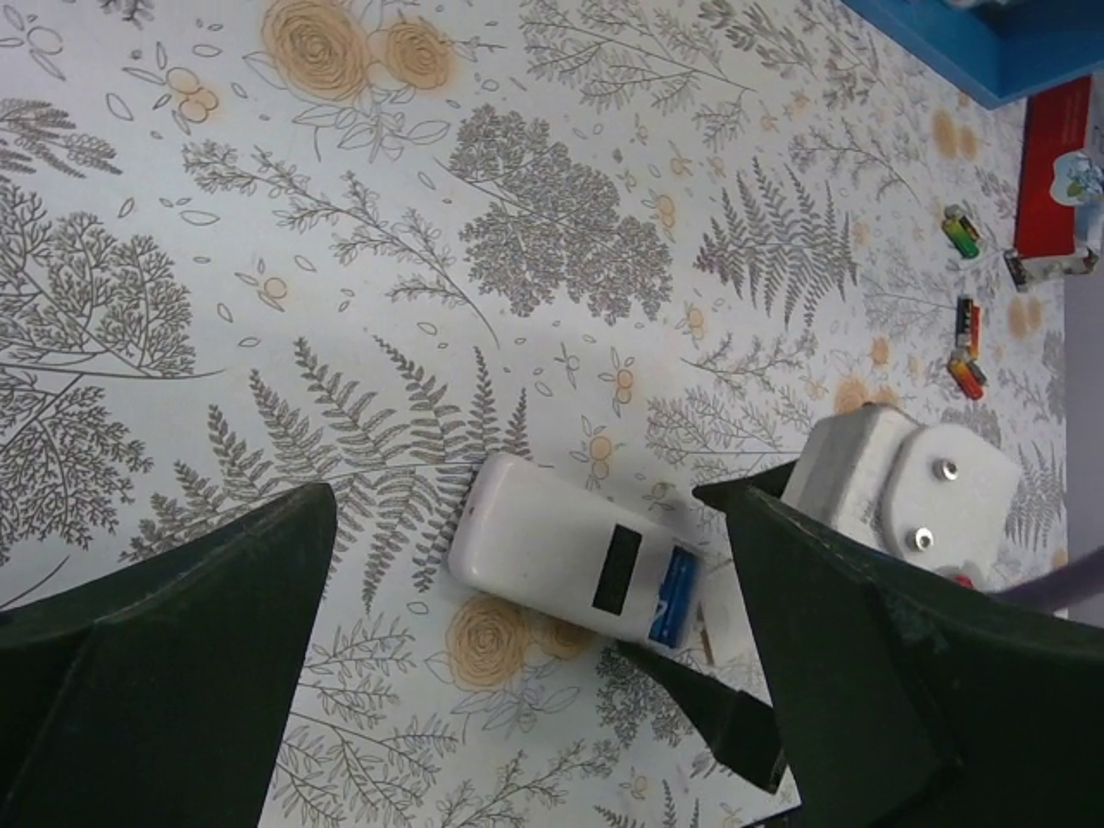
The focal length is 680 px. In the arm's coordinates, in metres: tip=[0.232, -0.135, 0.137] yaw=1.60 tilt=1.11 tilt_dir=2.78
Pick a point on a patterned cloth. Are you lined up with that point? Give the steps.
Patterned cloth: pixel (363, 245)
Where the gripper would land if lowered vertically: (338, 495)
Gap right in the picture ≈ 0.005 m
Gap up in the picture ≈ 0.094 m
Picture right, in the arm's axes = (cos(yaw), sin(yaw)) = (cos(1.60), sin(1.60)) = (-0.029, 1.000)
Picture up, in the arm's axes = (-sin(yaw), cos(yaw)) = (-1.000, -0.029)
Move = gap right * picture right + gap up * picture up = 0.005 * (-0.029, 1.000) + 0.094 * (-1.000, -0.029) = (-0.094, 0.002) m
Target = tip + move = (0.232, -0.135) + (-0.094, 0.002) = (0.138, -0.133) m
Length of the move = sqrt((-0.094)^2 + 0.002^2) = 0.094 m
Lined up (within 0.02 m)? 0.094 >= 0.02, so no
